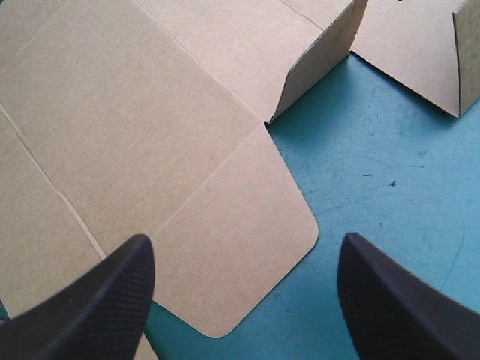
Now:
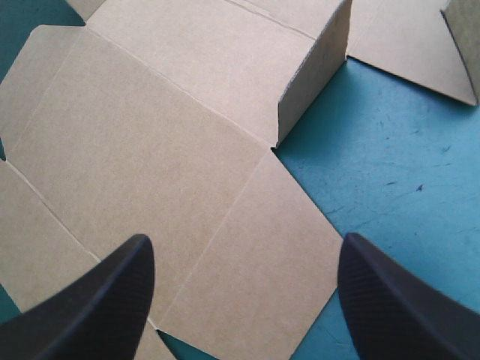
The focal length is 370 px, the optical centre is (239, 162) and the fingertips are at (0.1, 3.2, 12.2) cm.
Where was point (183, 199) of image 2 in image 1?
[167, 156]
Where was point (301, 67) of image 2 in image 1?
[314, 45]
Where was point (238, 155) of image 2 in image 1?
[231, 124]
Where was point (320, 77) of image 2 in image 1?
[325, 63]
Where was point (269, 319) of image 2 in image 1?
[230, 281]
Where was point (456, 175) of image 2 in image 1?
[427, 177]
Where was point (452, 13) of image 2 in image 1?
[462, 18]
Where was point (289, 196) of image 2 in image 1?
[273, 171]
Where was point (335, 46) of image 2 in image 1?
[345, 35]
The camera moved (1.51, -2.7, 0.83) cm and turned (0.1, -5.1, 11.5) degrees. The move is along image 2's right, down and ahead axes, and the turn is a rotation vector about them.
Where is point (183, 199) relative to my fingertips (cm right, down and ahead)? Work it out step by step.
Match in image 1: (167, 156)
Lens distortion: small
Without the rotation = (167, 156) rotated by (-0.1, 5.1, -11.5) degrees = (201, 168)
Parallax in y = 168 − 199 = -31 px
Pixels from centre = 168 − 162 = 6 px
Depth = (focal length × move down − pixels from centre × move ahead) ÷ parallax = (370 × (-2.7) − 6 × 0.83) ÷ (-31) = (-999 − 4.98) ÷ (-31) = -1003.98 ÷ (-31) = 32.4 cm
Right of the camera = (x − centre x) × depth ÷ focal length = (183 − 239) × 32.4 ÷ 370 = -4.9 cm
Down from the camera = (y − centre y) × depth ÷ focal length = (199 − 162) × 32.4 ÷ 370 = 3.2 cm
From the fingertips = (right, down, depth) − fingertips = (-4.9, 3.2, 32.4) − (0.1, 3.2, 12.2) = (-5.0, 0.0, 20.2) cm
If I closed now, would that point be between the fingertips? no
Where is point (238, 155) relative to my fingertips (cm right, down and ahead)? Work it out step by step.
Match in image 1: (231, 124)
Lens distortion: small
Without the rotation = (231, 124) rotated by (-0.1, 5.1, -11.5) degrees = (256, 124)
Parallax in y = 124 − 155 = -31 px
Pixels from centre = 124 − 162 = -38 px
Depth = (focal length × move down − pixels from centre × move ahead) ÷ parallax = (370 × (-2.7) − (-38) × 0.83) ÷ (-31) = (-999 − (-31.54)) ÷ (-31) = -967.46 ÷ (-31) = 31.2 cm
Right of the camera = (x − centre x) × depth ÷ focal length = (238 − 239) × 31.2 ÷ 370 = -0.1 cm
Down from the camera = (y − centre y) × depth ÷ focal length = (155 − 162) × 31.2 ÷ 370 = -0.6 cm
From the fingertips = (right, down, depth) − fingertips = (-0.1, -0.6, 31.2) − (0.1, 3.2, 12.2) = (-0.2, -3.8, 19.0) cm
If I closed now, would that point be between the fingertips? no
